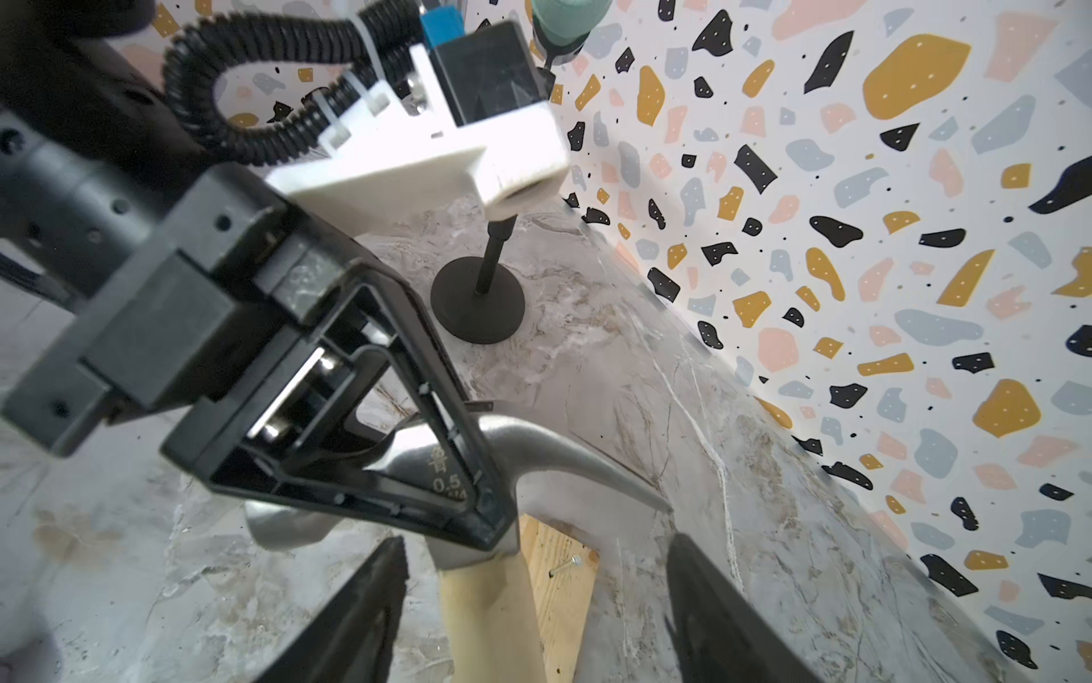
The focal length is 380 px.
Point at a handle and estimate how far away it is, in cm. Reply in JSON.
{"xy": [487, 599], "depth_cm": 12.3}
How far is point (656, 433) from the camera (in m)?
0.46
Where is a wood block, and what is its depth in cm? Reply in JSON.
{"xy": [563, 593], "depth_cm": 30.7}
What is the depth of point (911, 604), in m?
0.45
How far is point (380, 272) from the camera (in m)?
0.11
